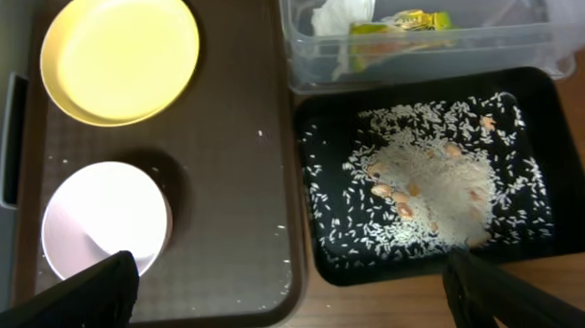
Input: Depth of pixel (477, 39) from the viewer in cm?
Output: 27.0 centimetres
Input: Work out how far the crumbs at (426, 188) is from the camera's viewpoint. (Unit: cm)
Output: 33.8 centimetres
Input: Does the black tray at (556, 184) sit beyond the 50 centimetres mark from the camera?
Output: no
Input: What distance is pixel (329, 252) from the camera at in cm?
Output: 32.5 centimetres
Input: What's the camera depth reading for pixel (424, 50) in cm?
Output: 28.9 centimetres
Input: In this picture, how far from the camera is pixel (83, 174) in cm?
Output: 29.2 centimetres
